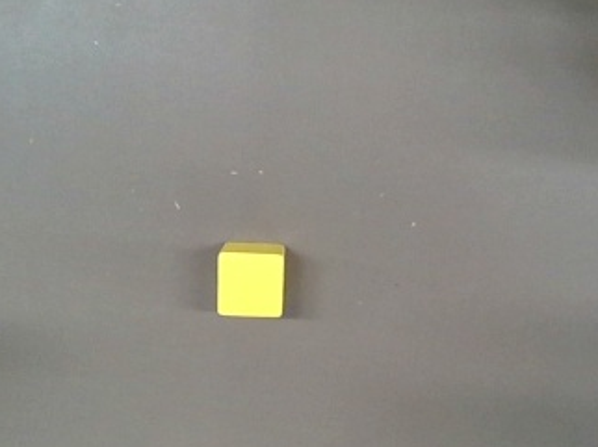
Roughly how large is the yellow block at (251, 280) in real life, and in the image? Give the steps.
Actual size ≈ 5.6 cm
Edge pixels: (251, 243), (251, 316)
Size in pixels = 316 − 243 = 73 px
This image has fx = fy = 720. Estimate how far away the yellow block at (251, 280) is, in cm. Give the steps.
Depth = focal length × actual size / size in pixels = 720 × 5.6 / 73 = 55.2 cm
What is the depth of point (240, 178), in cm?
58.4
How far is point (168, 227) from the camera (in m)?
0.59
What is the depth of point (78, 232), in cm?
59.4
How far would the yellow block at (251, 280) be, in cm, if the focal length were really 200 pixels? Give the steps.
Depth = focal length × actual size / size in pixels = 200 × 5.6 / 73 = 15.3 cm
